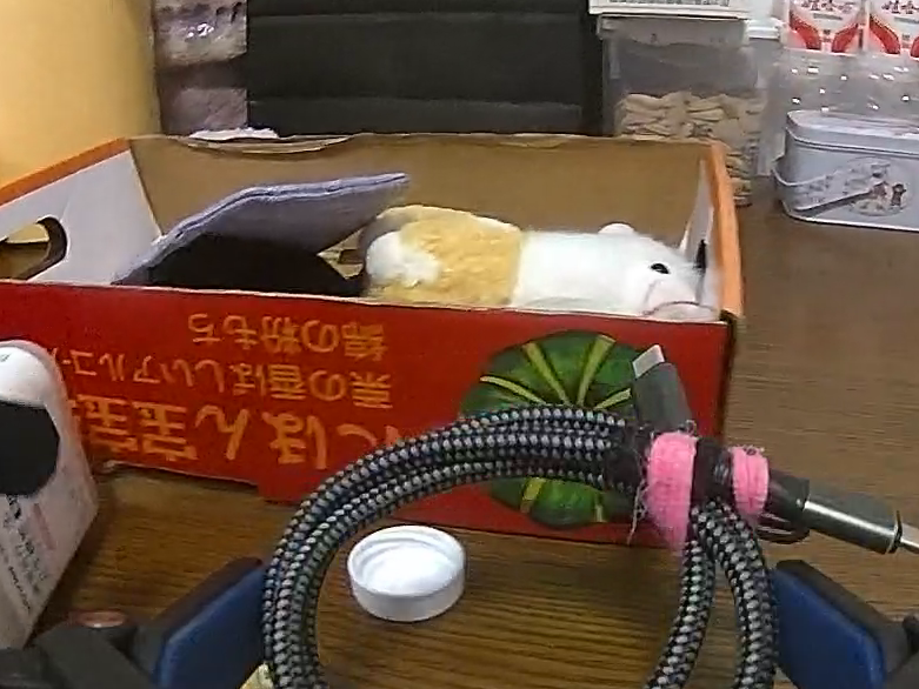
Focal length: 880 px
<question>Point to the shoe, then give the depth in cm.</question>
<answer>I can't see the shoe here.</answer>
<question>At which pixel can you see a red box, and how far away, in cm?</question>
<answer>column 293, row 373, 23 centimeters</answer>
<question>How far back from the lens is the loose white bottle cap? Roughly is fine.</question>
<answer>22 centimeters or so.</answer>
